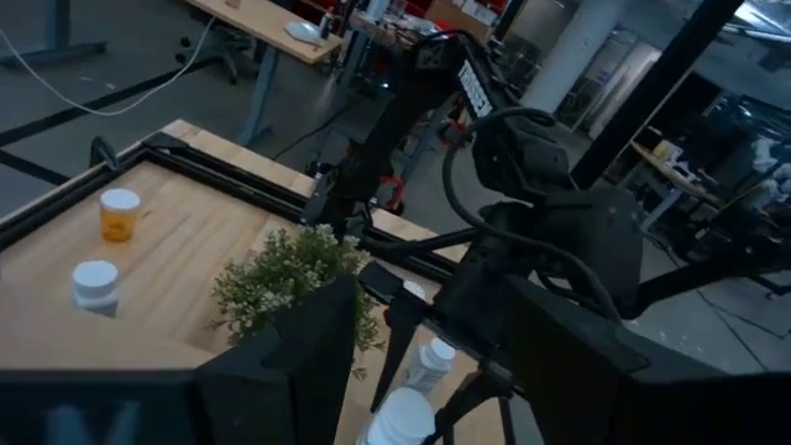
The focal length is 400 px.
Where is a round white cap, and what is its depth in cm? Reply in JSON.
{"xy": [94, 277], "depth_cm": 42.6}
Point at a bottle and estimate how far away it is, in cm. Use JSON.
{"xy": [433, 357], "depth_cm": 57.5}
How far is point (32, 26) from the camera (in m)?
2.561
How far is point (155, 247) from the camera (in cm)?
59.1
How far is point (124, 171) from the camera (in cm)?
68.0
